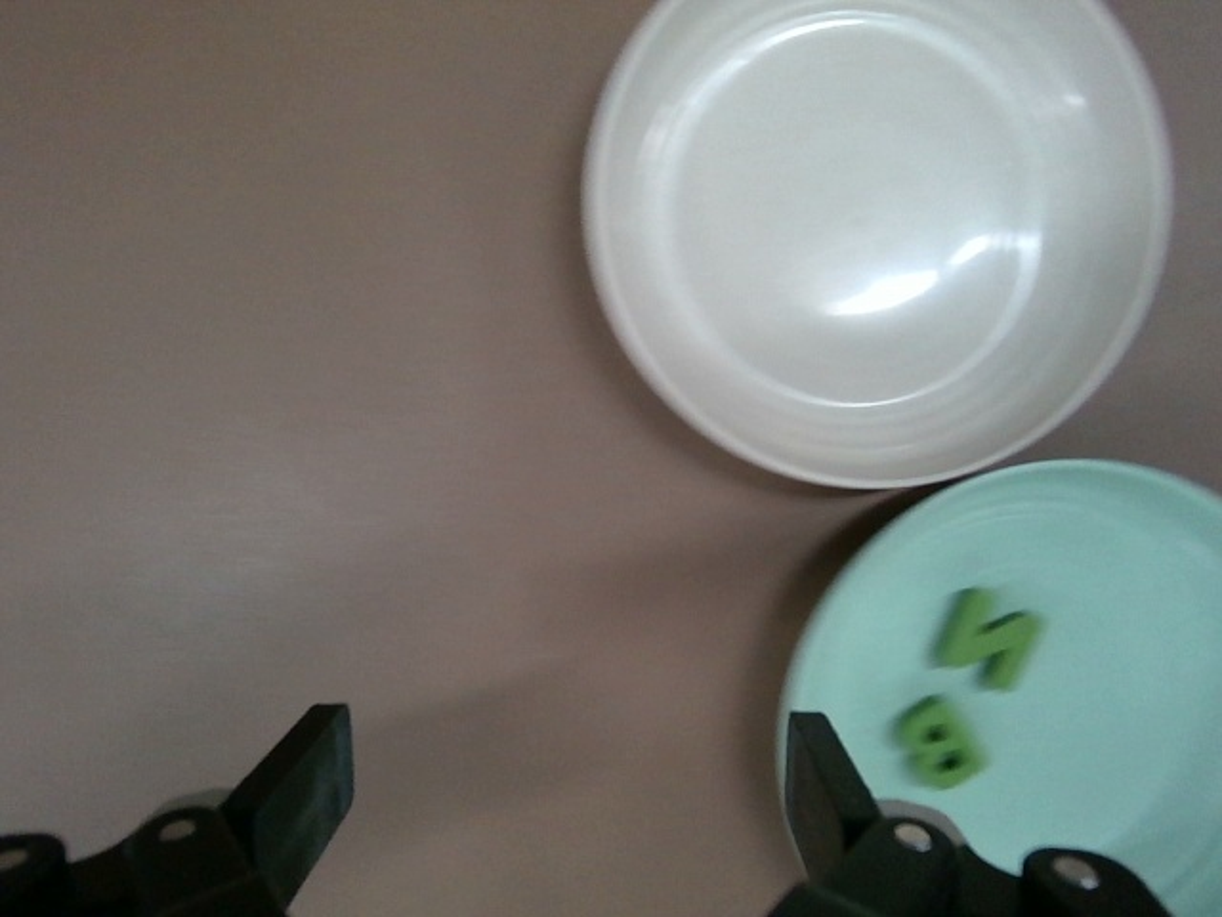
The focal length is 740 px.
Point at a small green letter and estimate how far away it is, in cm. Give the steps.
Pixel: (944, 753)
Endpoints: (914, 705), (960, 782)
Size in pixels = sqrt((960 - 914)^2 + (782 - 705)^2) = 90 px
Actual size ≈ 3.2 cm
Depth = focal length * actual size / size in pixels = 740 * 3.2 / 90 = 26.3 cm
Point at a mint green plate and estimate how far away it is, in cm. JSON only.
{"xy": [1100, 746], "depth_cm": 27.6}
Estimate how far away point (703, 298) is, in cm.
26.9
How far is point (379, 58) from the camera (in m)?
0.27
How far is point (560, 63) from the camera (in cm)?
27.5
